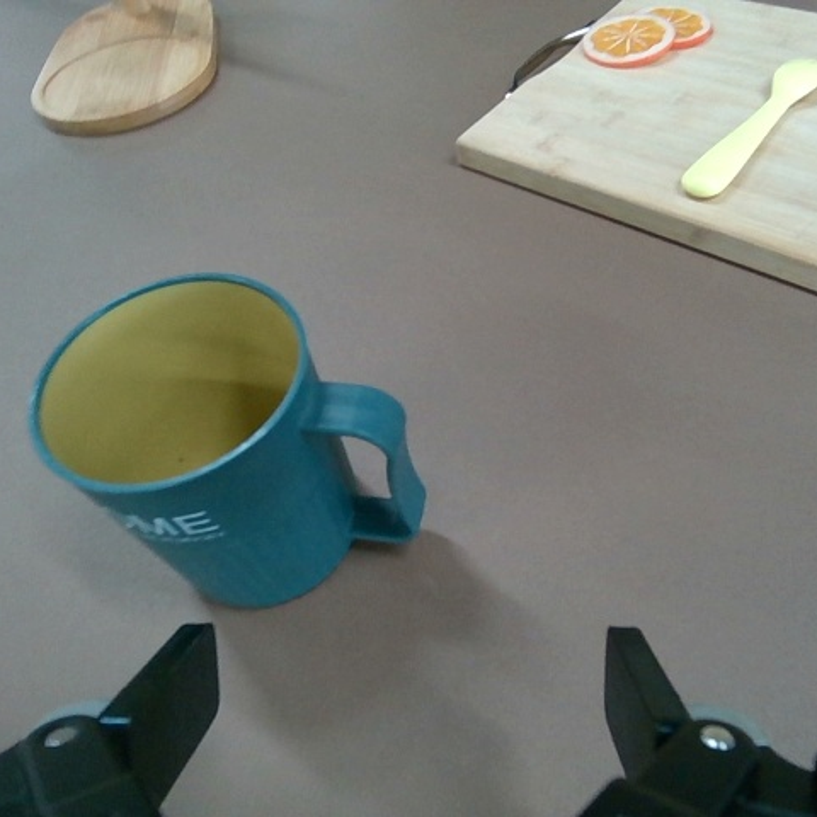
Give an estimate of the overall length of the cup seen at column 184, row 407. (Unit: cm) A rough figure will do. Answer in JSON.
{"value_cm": 12}
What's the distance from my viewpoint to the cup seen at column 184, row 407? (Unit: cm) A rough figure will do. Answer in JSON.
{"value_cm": 25}
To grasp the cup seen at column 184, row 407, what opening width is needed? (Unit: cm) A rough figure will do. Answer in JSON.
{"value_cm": 7}
